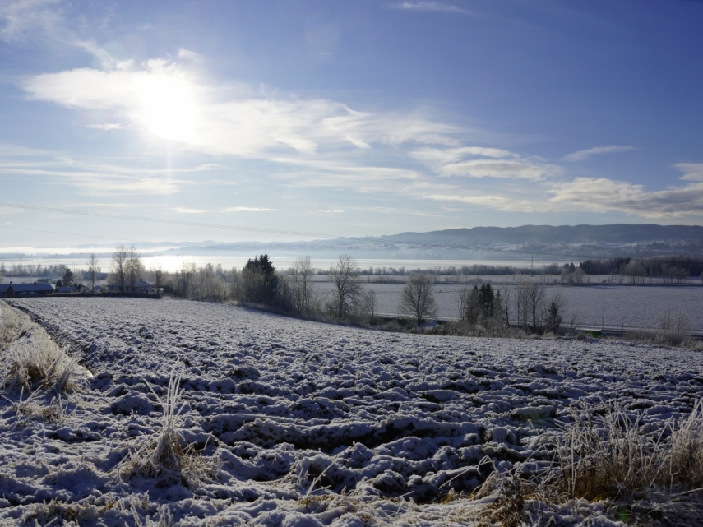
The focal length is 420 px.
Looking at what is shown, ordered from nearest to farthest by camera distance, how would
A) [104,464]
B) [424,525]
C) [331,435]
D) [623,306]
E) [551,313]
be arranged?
[424,525], [104,464], [331,435], [551,313], [623,306]

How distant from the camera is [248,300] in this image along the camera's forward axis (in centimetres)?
6044

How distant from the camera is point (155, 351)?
460 inches

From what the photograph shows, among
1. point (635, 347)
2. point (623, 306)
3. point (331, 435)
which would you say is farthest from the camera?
point (623, 306)

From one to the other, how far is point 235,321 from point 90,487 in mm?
18641

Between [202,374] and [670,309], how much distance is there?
72300mm

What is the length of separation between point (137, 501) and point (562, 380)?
8281 mm

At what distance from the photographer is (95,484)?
4.61 m

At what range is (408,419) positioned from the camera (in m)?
6.83

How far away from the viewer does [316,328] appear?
22637 mm

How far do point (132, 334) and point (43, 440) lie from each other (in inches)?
365

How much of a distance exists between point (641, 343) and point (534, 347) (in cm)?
1100

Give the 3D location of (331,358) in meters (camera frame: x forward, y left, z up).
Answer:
(10.83, 0.50, -2.45)

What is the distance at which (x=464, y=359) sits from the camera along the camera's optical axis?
10.8 m

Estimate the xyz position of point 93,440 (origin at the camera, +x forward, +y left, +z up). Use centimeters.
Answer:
(602, 365, -251)

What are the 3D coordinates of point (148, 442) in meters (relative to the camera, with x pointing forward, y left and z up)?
(5.16, 2.46, -2.18)

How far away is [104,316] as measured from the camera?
20823 millimetres

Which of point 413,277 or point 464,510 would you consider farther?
point 413,277

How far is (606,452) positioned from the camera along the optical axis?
178 inches

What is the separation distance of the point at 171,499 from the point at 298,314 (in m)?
42.4

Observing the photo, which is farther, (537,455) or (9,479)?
(537,455)

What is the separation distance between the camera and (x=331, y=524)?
3.95 m

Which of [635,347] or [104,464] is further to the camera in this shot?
[635,347]
